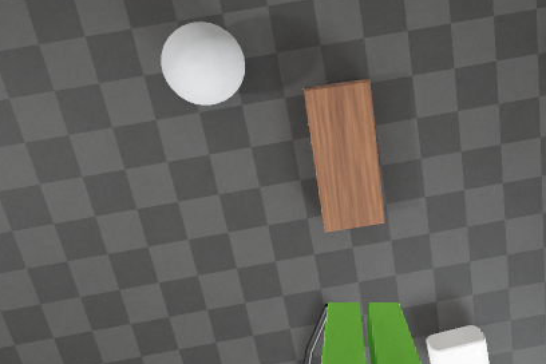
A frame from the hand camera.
Would moving the gripper 28 cm in its pointing direction leave it still before the block at pixel x=345, y=154?
1) No
2) Yes
=> 1) No
Would moving the gripper 27 cm in its pointing direction leave it still before the ball?
1) Yes
2) No
=> 2) No
Would moving the gripper 20 cm in its pointing direction leave it still before the plug?
1) Yes
2) No
=> 2) No
Would moving the gripper 20 cm in its pointing direction leave it still before the surface at x=327, y=242?
1) No
2) Yes
=> 1) No
Which direction, left or right, aligns the end effector with the plug?
1) right
2) left
=> 1) right
